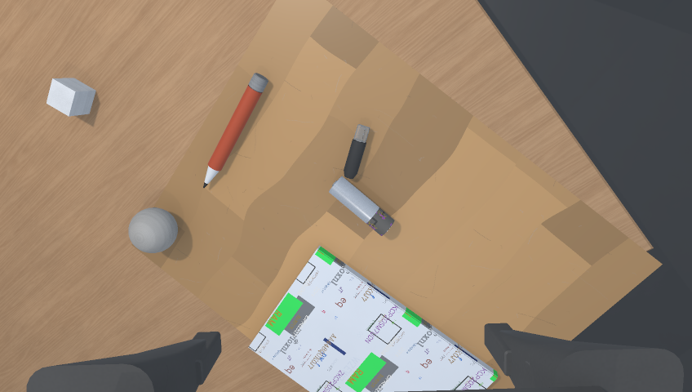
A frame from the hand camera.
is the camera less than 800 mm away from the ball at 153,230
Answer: Yes.
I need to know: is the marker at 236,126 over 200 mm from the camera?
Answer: Yes.
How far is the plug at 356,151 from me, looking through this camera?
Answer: Somewhere near 434 mm.
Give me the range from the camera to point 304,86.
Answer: That's 443 mm.
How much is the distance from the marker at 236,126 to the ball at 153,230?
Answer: Straight line: 144 mm.
